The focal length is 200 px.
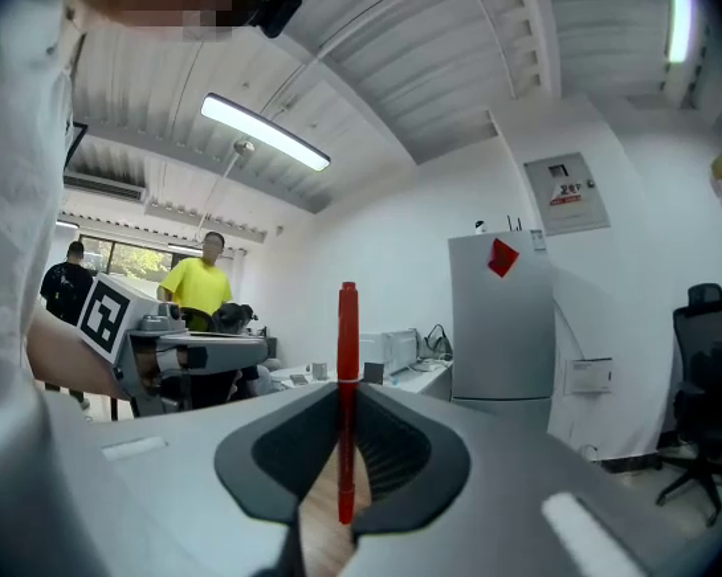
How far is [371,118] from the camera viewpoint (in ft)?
4.470

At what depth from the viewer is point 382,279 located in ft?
6.802

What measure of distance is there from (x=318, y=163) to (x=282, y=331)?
256.2 centimetres

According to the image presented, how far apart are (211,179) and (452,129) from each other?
303.9 cm

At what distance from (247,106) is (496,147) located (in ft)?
7.626

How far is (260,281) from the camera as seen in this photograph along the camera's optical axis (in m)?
3.855

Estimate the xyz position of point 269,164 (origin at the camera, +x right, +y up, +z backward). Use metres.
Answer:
(-1.102, 1.508, -2.049)

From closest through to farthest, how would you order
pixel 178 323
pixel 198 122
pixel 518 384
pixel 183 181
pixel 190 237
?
pixel 178 323, pixel 518 384, pixel 198 122, pixel 183 181, pixel 190 237

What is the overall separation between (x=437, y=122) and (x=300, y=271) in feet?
8.623

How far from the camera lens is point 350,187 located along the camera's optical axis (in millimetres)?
2529

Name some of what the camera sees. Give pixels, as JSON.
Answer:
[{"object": "marker", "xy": [346, 396]}]

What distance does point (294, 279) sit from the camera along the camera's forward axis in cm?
305.3

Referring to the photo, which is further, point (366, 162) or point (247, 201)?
point (247, 201)

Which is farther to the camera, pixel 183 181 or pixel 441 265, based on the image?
pixel 183 181

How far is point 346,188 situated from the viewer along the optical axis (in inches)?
100.90

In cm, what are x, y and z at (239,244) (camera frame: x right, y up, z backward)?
(-291.9, 105.6, -425.4)

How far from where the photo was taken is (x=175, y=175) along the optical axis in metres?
1.849

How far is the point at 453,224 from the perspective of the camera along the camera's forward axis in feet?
5.455
